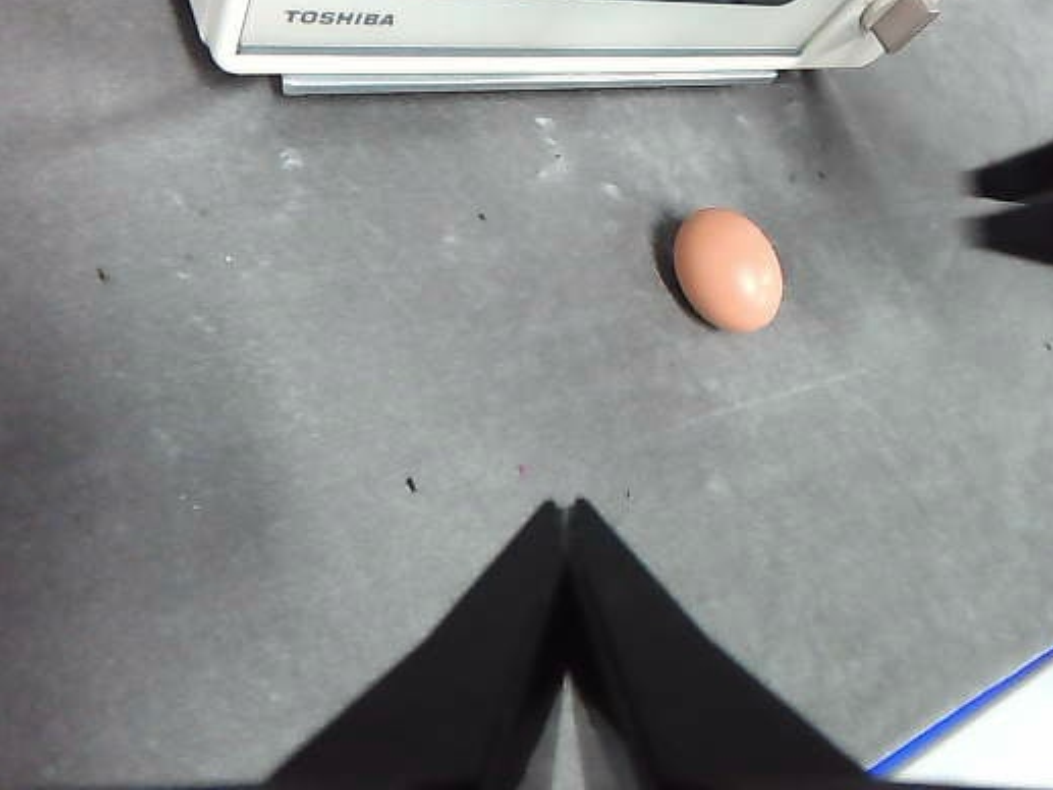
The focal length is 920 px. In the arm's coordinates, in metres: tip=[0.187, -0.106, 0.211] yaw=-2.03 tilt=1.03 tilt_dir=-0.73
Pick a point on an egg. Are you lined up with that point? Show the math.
Egg: at (726, 259)
Spot straight below the gripper: (299, 761)
Error right in the image ≈ 0.147 m
Error up in the image ≈ 0.202 m
Image right, in the arm's axes = (cos(yaw), sin(yaw)) = (cos(-2.03), sin(-2.03)) = (-0.443, -0.896)
Image up, in the arm's axes = (-sin(yaw), cos(yaw)) = (0.896, -0.443)
Move = error right × image right + error up × image up = 0.147 × (-0.443, -0.896) + 0.202 × (0.896, -0.443) = (0.116, -0.221) m
Goal = tip + move = (0.187, -0.106) + (0.116, -0.221) = (0.303, -0.327) m
Distance to move = √(0.116² + (-0.221)²) = 0.250 m
Lined up (within 0.02 m)? 0.250 ≥ 0.02, so no
